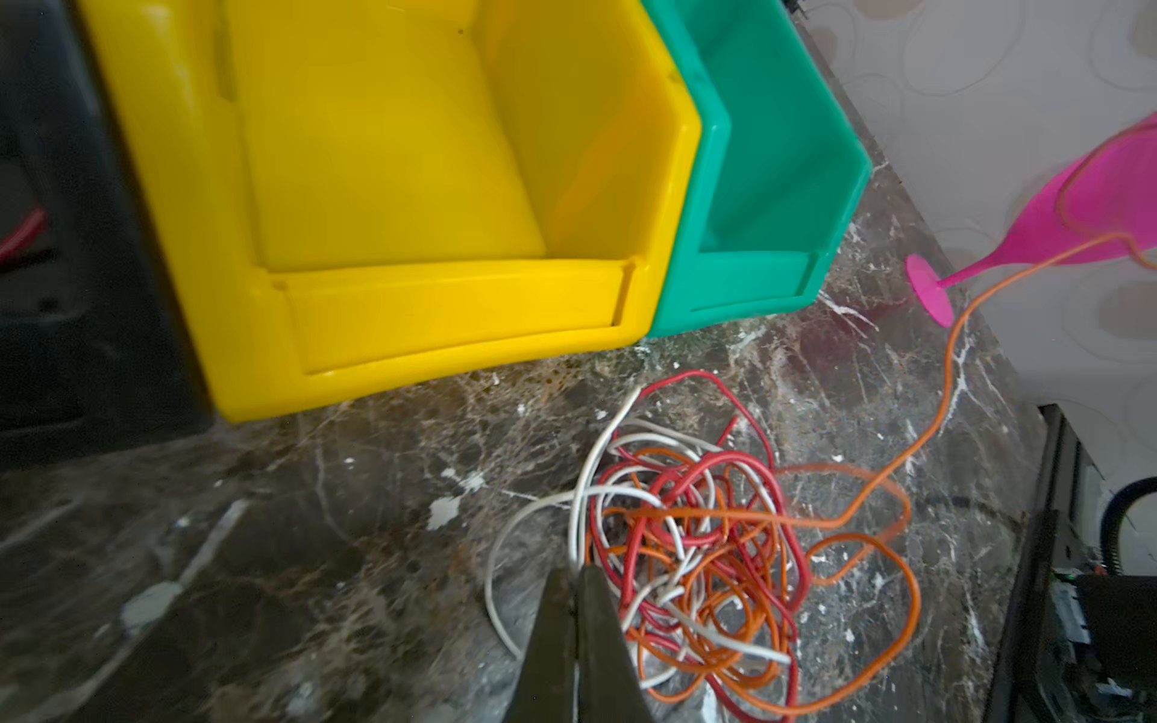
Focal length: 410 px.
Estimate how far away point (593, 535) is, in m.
0.131
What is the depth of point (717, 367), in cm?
20.7
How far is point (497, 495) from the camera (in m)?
0.132
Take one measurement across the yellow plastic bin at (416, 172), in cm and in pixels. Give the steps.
Actual size ≈ 12.2 cm
Edge pixels: (150, 212), (693, 104)
Size in pixels = √((693 - 150)² + (212 - 104)²) = 554 px
